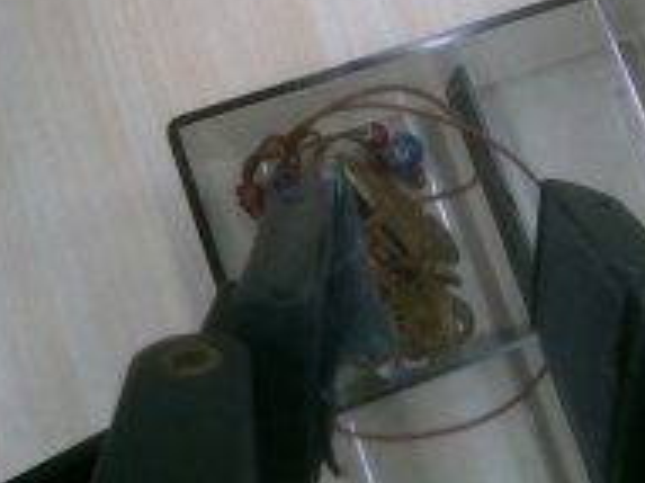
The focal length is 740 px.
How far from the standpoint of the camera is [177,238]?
0.179 metres

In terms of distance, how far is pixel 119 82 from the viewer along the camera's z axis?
7.18 inches

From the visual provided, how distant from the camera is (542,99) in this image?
7.11 inches

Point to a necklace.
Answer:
(400, 248)

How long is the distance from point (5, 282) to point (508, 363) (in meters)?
0.121

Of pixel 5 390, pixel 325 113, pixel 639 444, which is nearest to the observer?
pixel 639 444

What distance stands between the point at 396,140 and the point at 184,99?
0.054 meters

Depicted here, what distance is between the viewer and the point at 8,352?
177mm

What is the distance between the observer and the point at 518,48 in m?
0.158

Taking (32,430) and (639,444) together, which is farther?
(32,430)

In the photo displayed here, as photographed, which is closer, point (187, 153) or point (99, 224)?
point (187, 153)

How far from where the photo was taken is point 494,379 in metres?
0.175

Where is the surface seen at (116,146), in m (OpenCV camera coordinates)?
(-0.050, -0.023, 0.181)

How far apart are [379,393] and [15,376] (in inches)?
3.33

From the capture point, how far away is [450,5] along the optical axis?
0.184m

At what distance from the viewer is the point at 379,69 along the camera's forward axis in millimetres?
139

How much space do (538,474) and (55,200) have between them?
0.132 m

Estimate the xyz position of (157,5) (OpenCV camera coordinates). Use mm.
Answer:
(-41, -60, 184)
